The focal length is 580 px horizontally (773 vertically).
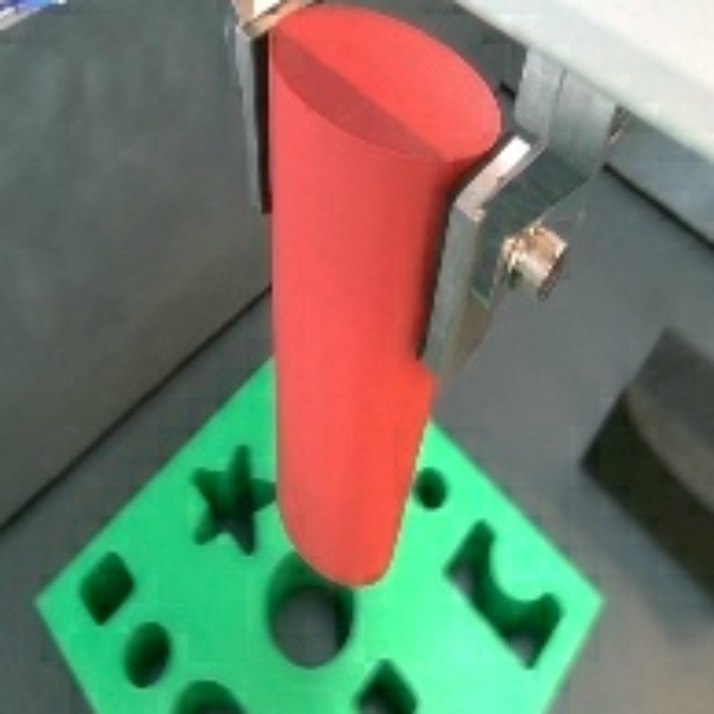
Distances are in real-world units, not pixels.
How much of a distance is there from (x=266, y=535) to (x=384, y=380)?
0.21 m

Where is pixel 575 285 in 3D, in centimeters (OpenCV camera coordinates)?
(18.9, -4.7, 51.2)

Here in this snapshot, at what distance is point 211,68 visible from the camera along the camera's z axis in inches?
17.29

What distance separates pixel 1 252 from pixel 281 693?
27.8 centimetres

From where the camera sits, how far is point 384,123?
12.2 centimetres

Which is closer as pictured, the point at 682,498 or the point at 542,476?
the point at 682,498

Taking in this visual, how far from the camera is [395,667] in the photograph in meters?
0.31

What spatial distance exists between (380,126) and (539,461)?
35.0 centimetres

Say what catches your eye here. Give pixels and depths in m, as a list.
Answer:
- green board [138,598]: 0.319 m

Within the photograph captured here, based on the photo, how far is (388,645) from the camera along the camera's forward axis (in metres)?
0.32

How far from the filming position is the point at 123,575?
1.133 feet

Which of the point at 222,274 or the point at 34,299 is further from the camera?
the point at 222,274

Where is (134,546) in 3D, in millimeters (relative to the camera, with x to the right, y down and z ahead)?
(-132, 85, 333)

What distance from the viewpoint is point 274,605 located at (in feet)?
1.17

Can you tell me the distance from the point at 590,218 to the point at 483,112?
1.519 feet

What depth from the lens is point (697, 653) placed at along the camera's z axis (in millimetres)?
375

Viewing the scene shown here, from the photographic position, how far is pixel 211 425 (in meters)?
0.37

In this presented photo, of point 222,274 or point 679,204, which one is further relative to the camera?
point 679,204
